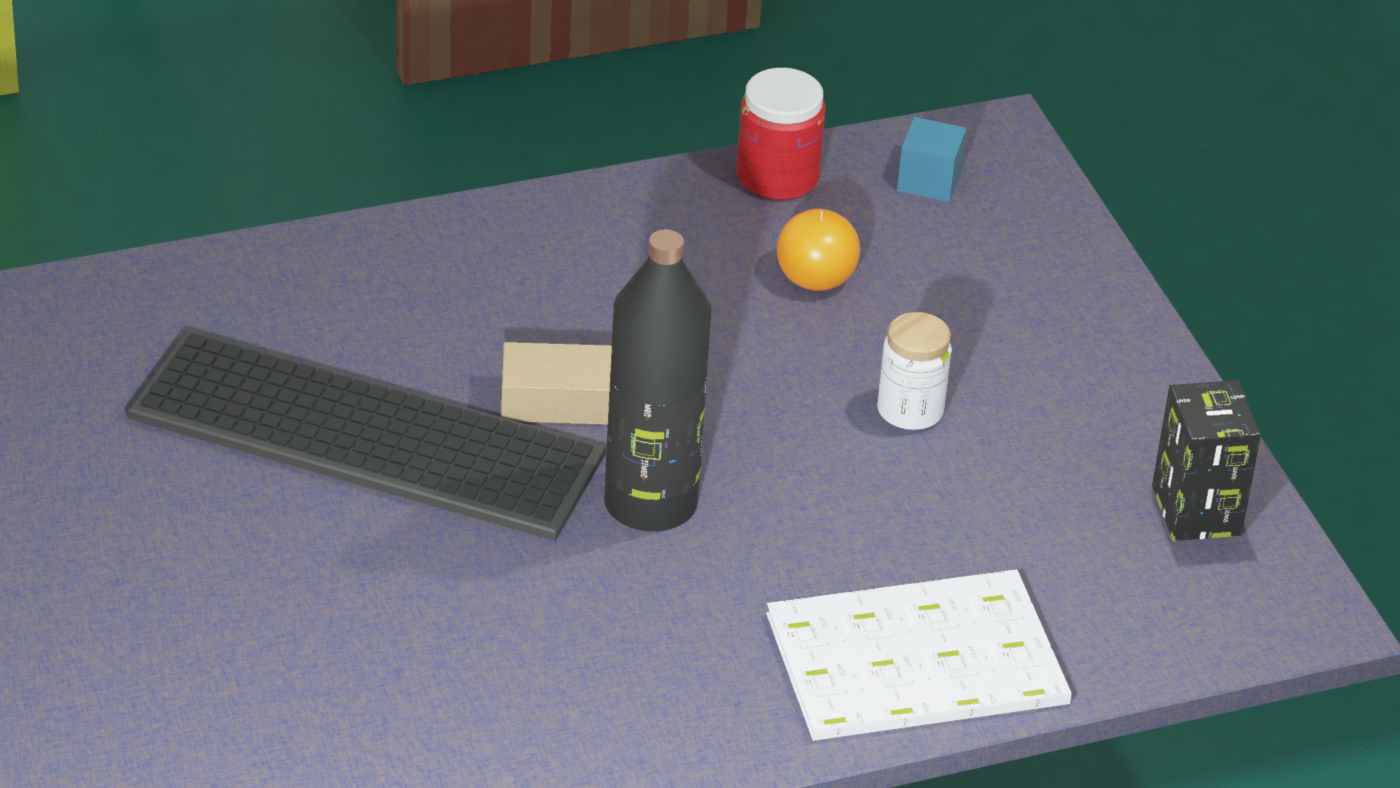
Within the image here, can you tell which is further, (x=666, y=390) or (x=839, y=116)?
(x=839, y=116)

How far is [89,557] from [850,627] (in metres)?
0.695

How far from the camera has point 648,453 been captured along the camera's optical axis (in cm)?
359.7

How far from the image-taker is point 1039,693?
11.512ft

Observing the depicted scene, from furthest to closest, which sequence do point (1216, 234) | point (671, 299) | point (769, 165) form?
1. point (1216, 234)
2. point (769, 165)
3. point (671, 299)

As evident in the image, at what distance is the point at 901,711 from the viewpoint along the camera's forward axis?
3.483m

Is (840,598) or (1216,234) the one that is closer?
(840,598)

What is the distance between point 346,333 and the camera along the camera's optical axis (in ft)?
12.634

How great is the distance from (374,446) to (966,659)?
1.971 ft

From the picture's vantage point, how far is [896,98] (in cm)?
541.3

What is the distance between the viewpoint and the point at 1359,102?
215.05 inches

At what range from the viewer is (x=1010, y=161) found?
411.5cm

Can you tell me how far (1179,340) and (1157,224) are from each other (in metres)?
1.341

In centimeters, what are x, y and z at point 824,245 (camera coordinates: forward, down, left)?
(388.7, -14.6, -12.3)

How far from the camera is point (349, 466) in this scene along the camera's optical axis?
12.091 ft

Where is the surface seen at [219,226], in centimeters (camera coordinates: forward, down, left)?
(512.7, -21.7, 62.4)

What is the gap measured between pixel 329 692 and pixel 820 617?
1.470 feet
